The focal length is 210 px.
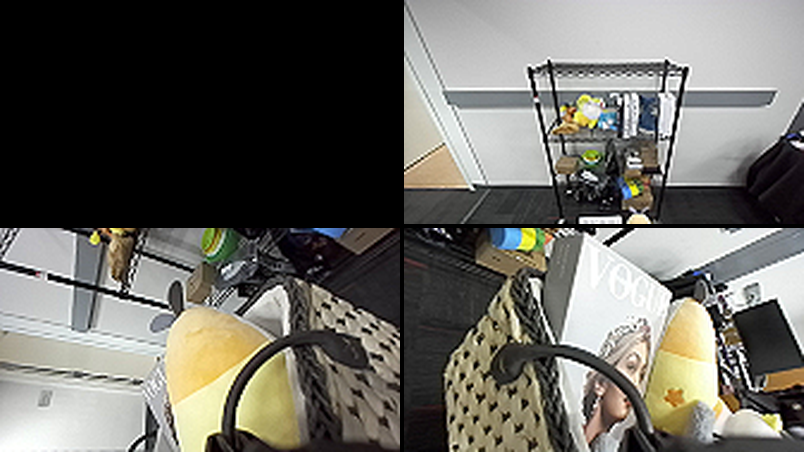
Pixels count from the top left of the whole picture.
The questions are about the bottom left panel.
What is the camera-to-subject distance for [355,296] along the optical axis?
69.6 centimetres

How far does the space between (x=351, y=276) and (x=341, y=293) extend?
6.1 centimetres

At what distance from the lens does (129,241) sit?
2.330ft

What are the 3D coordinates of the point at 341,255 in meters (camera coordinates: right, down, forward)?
(0.546, -0.320, 0.765)

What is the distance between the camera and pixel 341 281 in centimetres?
74.8

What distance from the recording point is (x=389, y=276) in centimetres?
62.1

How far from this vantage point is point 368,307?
655 mm

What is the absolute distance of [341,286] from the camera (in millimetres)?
744

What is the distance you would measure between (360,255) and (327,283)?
0.426 ft

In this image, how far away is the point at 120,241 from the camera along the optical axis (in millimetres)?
692

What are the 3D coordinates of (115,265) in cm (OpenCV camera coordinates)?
(-27.2, -26.6, 71.7)

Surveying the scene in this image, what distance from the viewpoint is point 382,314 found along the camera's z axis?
0.619 metres

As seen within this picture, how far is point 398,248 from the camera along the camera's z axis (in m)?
0.614

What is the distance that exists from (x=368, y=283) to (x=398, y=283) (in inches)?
3.16

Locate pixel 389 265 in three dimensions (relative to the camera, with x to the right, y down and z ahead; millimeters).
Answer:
(593, -234, 627)

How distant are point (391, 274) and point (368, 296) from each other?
3.08 inches
